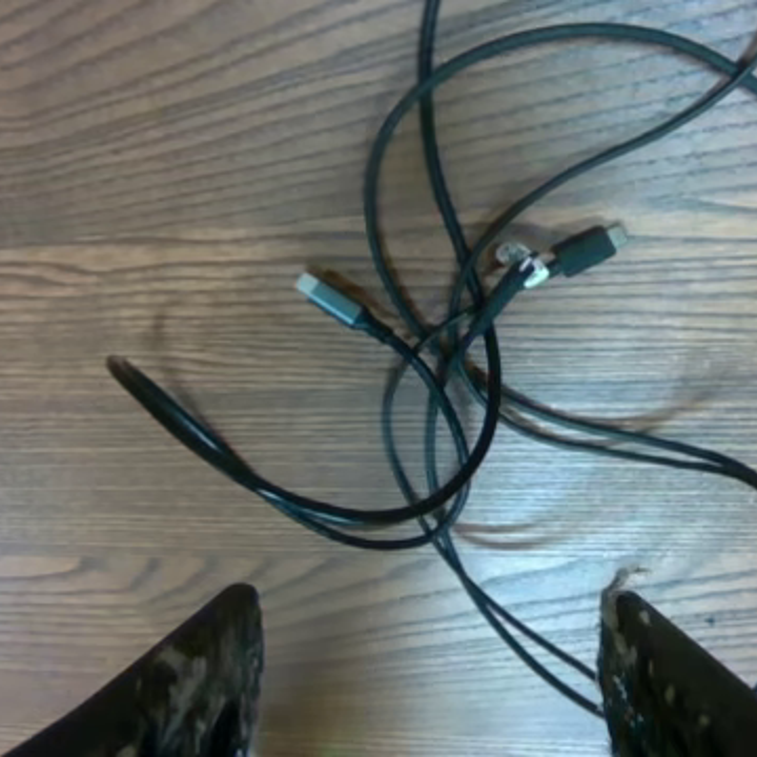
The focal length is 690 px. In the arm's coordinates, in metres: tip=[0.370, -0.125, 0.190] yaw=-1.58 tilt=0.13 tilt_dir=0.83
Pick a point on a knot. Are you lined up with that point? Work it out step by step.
Knot: pixel (467, 316)
Going straight down, the gripper lands at: (483, 295)
Error right in the image ≈ -0.006 m
Error up in the image ≈ -0.010 m
Image right, in the arm's axes = (cos(yaw), sin(yaw)) = (cos(-1.58), sin(-1.58)) = (-0.009, -1.000)
Image up, in the arm's axes = (-sin(yaw), cos(yaw)) = (1.000, -0.009)
Move = error right * image right + error up * image up = -0.006 * (-0.009, -1.000) + (-0.010) * (1.000, -0.009) = (-0.010, 0.006) m
New position = tip + move = (0.370, -0.125) + (-0.010, 0.006) = (0.360, -0.119) m
Length of the move = sqrt((-0.010)^2 + 0.006^2) = 0.012 m
Lined up (within 0.02 m)? 0.012 < 0.02, so yes
